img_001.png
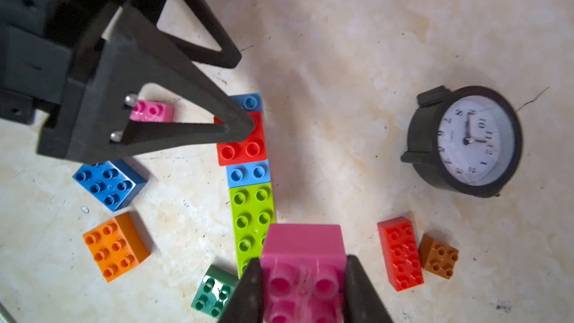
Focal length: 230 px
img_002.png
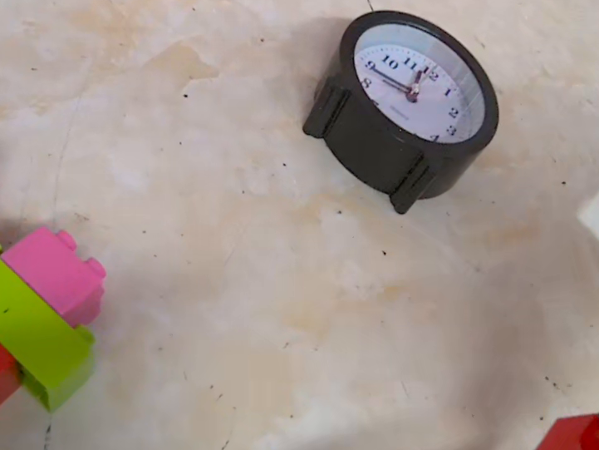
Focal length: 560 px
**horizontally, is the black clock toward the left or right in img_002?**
Right.

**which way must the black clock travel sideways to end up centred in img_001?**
Left.

